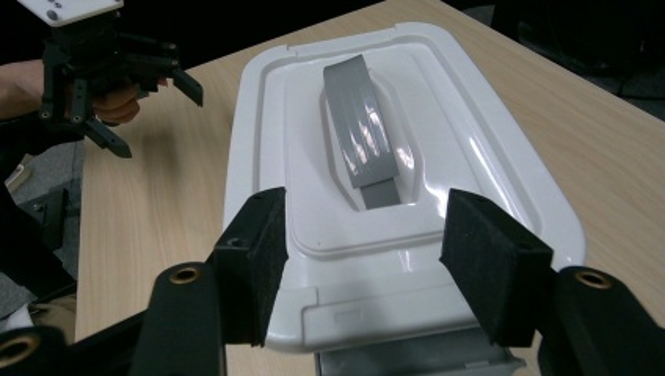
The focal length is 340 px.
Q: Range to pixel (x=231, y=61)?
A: The depth is 550 mm.
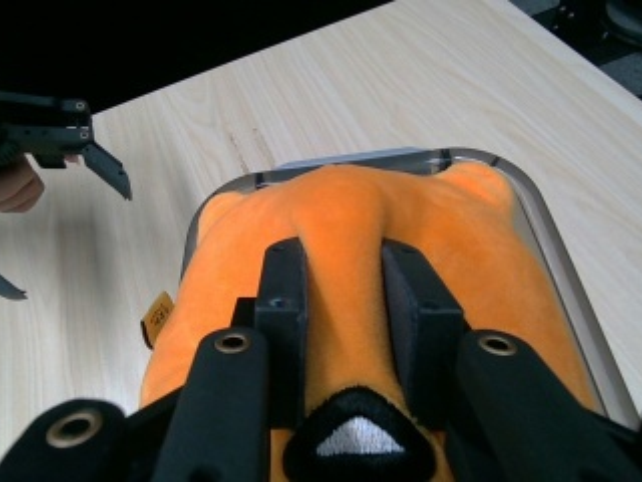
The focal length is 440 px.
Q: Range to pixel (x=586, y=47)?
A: The depth is 1467 mm.
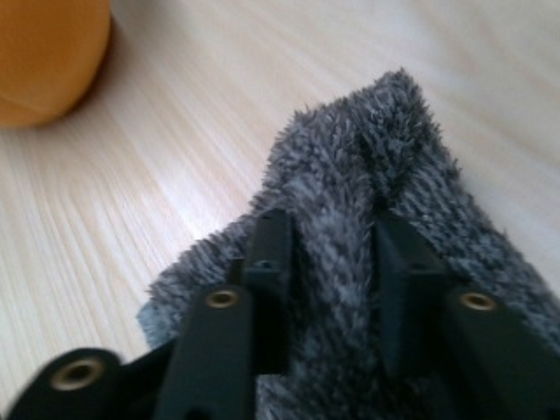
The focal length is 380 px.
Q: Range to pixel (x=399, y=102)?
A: The depth is 102 mm.
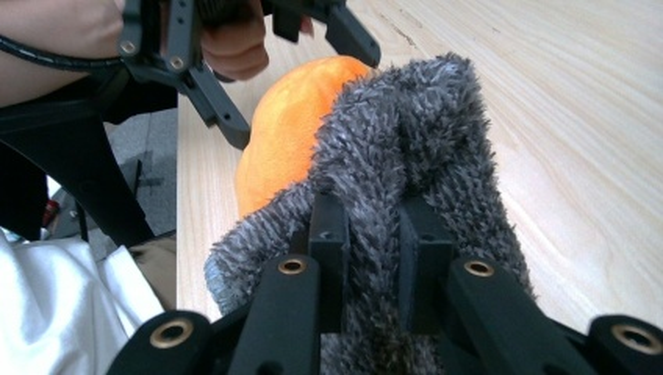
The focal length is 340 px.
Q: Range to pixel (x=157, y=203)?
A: The depth is 1289 mm.
